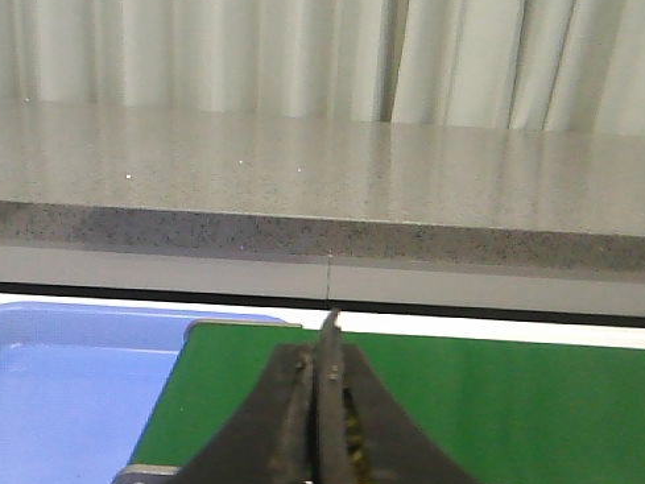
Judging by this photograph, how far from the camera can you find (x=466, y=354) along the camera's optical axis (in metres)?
0.433

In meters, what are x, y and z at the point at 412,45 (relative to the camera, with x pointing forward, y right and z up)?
(1.004, 0.139, 0.305)

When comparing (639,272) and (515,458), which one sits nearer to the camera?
(515,458)

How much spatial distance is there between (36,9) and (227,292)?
0.625 meters

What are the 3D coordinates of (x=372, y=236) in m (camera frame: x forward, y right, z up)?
(0.612, 0.047, 0.005)

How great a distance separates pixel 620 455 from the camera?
34.1cm

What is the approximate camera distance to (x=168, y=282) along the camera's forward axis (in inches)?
25.19

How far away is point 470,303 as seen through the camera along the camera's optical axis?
65.0 centimetres

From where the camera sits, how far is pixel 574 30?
40.02 inches

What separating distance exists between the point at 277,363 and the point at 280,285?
21.08 inches

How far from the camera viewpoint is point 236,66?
1.010 m

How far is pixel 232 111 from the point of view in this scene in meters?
1.046

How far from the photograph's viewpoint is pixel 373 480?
0.236 ft

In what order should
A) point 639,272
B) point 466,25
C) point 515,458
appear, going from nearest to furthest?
point 515,458 → point 639,272 → point 466,25

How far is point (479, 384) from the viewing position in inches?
15.69

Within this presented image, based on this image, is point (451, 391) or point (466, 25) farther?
point (466, 25)

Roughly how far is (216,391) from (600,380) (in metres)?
0.238

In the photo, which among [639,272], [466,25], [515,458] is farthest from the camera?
[466,25]

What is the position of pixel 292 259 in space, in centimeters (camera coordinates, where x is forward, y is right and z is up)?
(62.8, -3.0, -1.7)

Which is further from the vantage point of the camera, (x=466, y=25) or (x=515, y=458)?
(x=466, y=25)

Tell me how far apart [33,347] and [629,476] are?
17.32 inches

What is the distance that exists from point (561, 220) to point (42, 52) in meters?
0.807

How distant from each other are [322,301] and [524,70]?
600 millimetres
